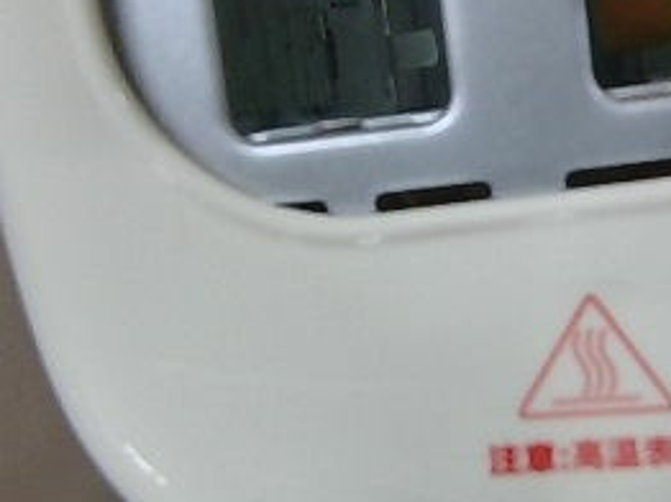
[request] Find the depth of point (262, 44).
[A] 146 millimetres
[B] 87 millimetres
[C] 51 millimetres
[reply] [A] 146 millimetres
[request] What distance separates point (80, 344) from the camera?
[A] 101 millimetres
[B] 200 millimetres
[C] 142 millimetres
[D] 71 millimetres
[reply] [C] 142 millimetres
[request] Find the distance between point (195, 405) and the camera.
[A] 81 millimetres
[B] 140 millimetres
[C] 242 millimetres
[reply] [B] 140 millimetres
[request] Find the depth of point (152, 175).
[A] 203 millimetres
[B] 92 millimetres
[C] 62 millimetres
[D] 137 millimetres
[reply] [D] 137 millimetres
